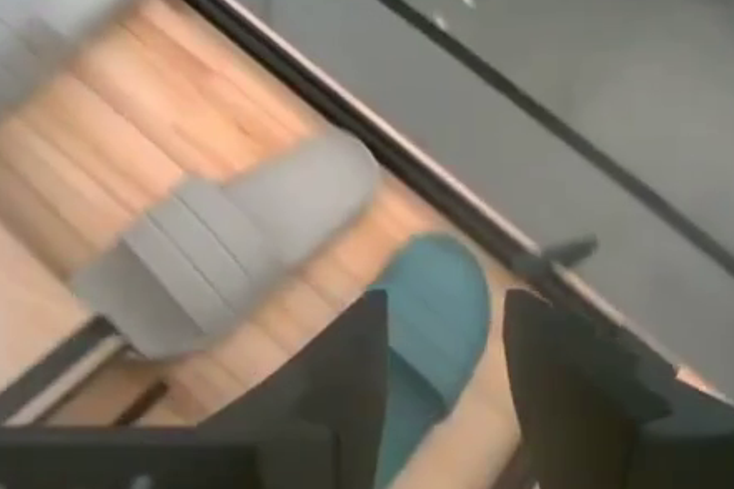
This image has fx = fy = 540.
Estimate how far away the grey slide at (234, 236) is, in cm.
39.9
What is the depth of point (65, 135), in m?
0.45
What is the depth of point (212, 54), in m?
0.52
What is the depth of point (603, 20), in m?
2.03
